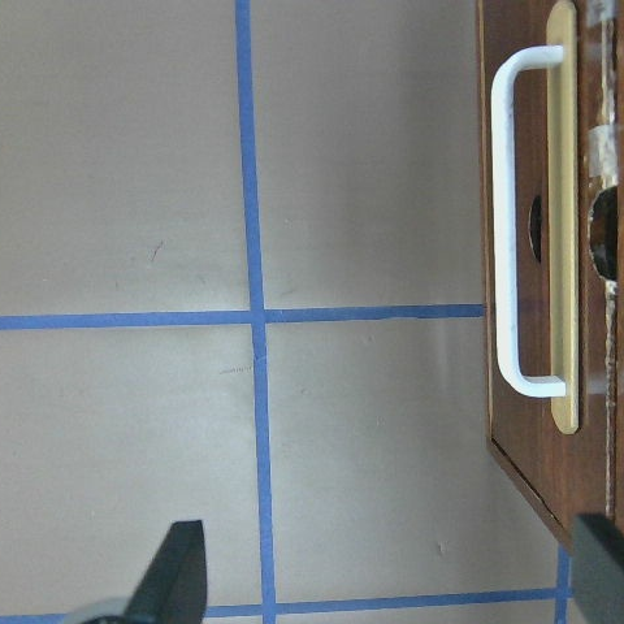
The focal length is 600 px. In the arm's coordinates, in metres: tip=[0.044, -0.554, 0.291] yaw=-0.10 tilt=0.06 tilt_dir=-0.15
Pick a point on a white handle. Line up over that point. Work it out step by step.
White handle: pixel (540, 57)
Where the gripper would land: (333, 345)
Gap right in the picture: about 0.091 m
Gap up in the picture: about 0.159 m
Picture right, in the arm's axes = (cos(yaw), sin(yaw)) = (cos(-0.10), sin(-0.10)) = (0.995, -0.100)
Picture up, in the arm's axes = (-sin(yaw), cos(yaw)) = (0.100, 0.995)
Move = gap right * picture right + gap up * picture up = 0.091 * (0.995, -0.100) + 0.159 * (0.100, 0.995) = (0.106, 0.149) m
Target = tip + move = (0.044, -0.554) + (0.106, 0.149) = (0.150, -0.405) m
Length of the move = sqrt(0.106^2 + 0.149^2) = 0.183 m
Lined up to begin with (within 0.02 m)? 0.183 >= 0.02, so no
